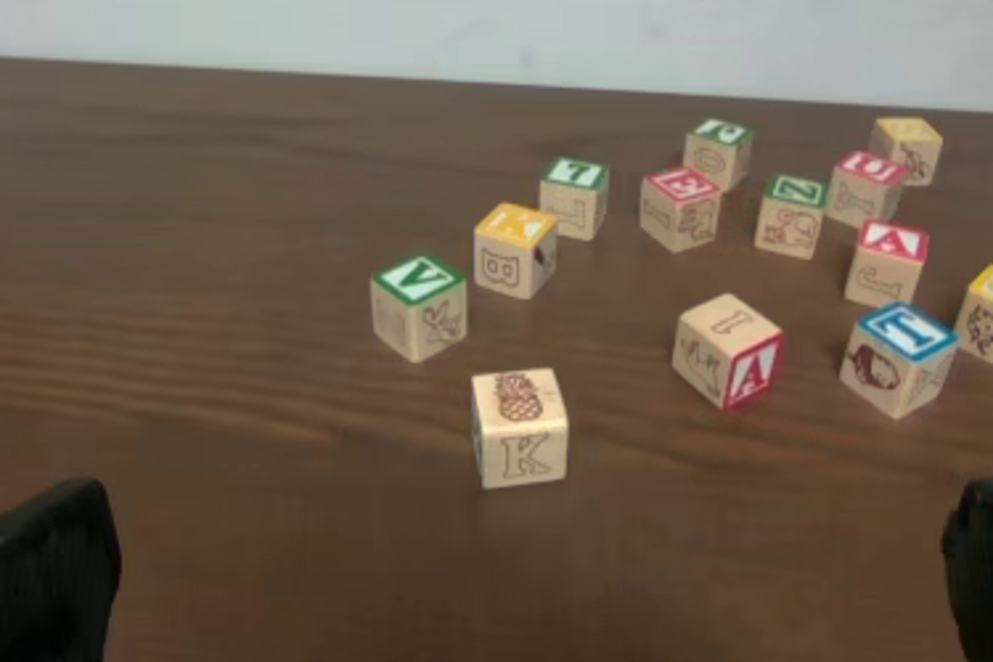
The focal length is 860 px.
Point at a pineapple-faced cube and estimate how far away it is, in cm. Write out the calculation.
Position in the image: (522, 432)
Edge pixels: (513, 371), (527, 484)
Span in the image = sqrt((527 - 513)^2 + (484 - 371)^2) = 114 px
True span: about 4.0 cm
Depth = focal length * true span / span in the image = 860 * 4.0 / 114 = 30.2 cm
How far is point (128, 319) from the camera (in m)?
0.384
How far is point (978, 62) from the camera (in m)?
0.588
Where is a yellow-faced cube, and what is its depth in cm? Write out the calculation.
Position in the image: (515, 229)
Edge pixels: (515, 205), (515, 295)
Span in the image = 295 - 205 = 90 px
True span: about 4.2 cm
Depth = focal length * true span / span in the image = 860 * 4.2 / 90 = 40.1 cm
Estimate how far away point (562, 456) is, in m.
0.303
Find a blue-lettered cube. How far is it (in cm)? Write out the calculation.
Position in the image: (898, 358)
Edge pixels: (855, 331), (942, 387)
Span in the image = sqrt((942 - 855)^2 + (387 - 331)^2) = 103 px
True span: about 4.0 cm
Depth = focal length * true span / span in the image = 860 * 4.0 / 103 = 33.4 cm
